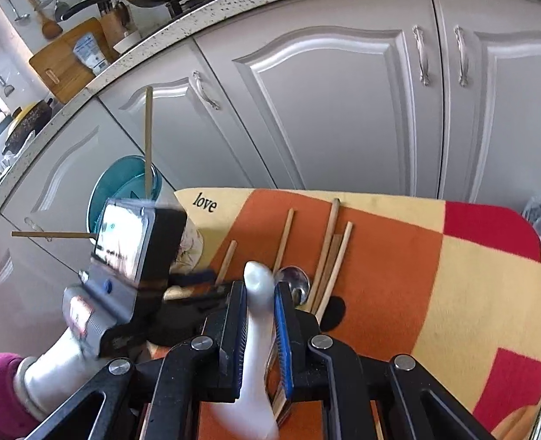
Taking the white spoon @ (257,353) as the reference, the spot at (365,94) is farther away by 32 centimetres.
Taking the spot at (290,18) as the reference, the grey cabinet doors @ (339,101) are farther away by 12 centimetres.
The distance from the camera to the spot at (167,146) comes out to 77 centimetres.
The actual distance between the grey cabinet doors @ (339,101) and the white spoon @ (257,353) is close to 48 centimetres.
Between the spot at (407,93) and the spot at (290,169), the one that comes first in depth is the spot at (407,93).
